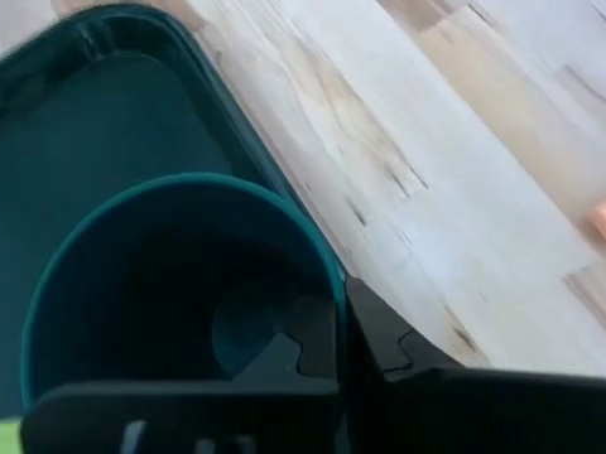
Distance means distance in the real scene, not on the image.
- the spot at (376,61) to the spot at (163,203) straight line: 17 cm
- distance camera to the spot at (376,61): 24 cm
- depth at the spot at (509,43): 23 cm
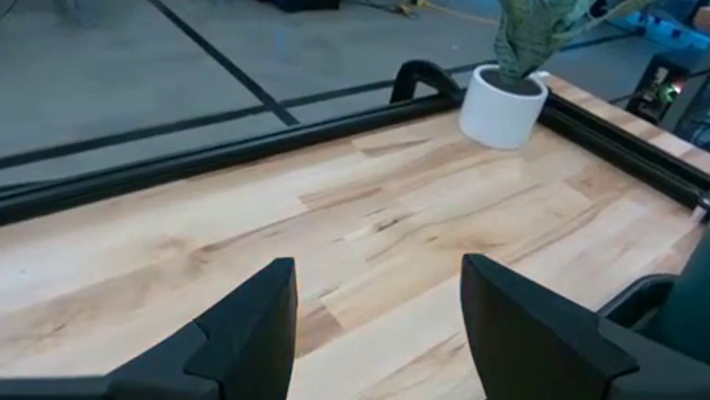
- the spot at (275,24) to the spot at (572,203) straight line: 307 cm
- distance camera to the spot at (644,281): 46 cm
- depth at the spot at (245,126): 225 cm
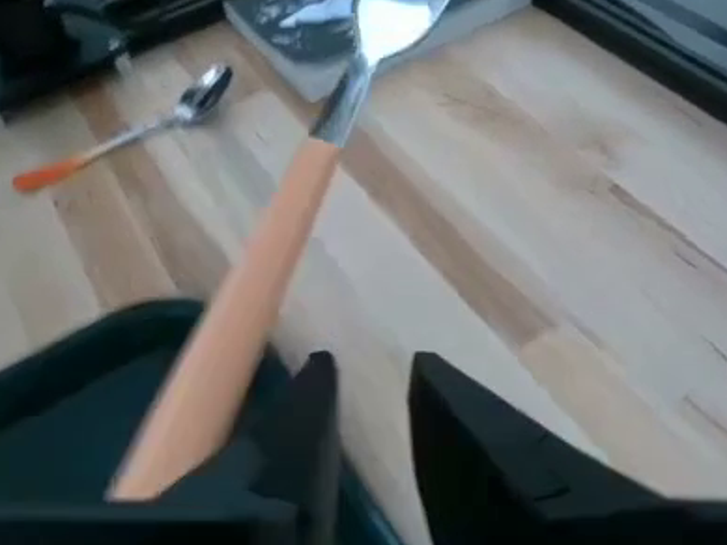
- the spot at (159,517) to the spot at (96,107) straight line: 49 cm
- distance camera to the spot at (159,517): 3 cm
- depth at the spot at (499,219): 38 cm
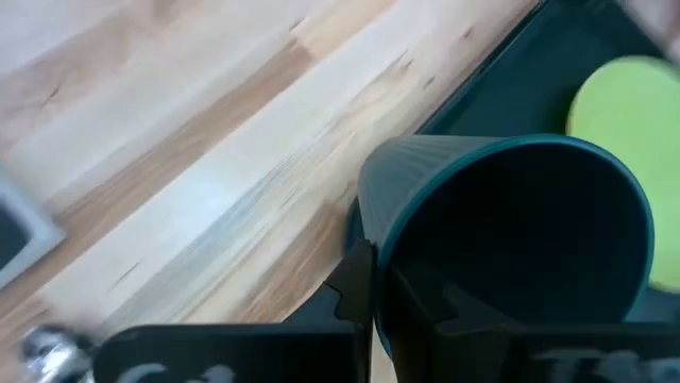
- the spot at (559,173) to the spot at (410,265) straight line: 8 cm
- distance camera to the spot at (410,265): 9 cm
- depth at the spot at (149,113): 27 cm
